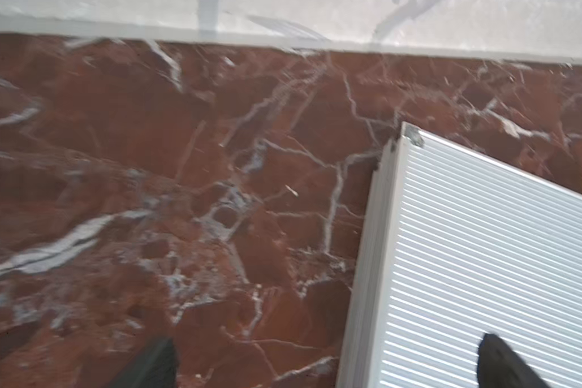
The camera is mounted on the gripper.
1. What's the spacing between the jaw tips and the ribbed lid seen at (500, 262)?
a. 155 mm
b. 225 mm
b
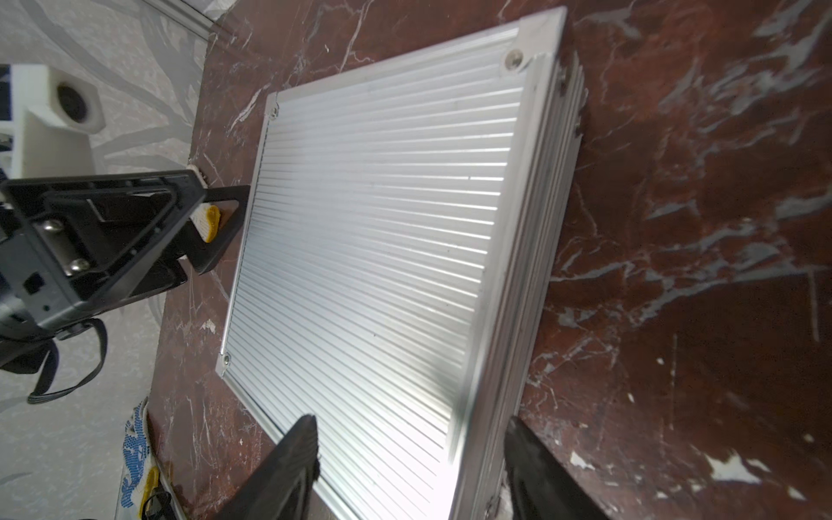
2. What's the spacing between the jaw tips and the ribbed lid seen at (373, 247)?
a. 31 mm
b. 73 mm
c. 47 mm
b
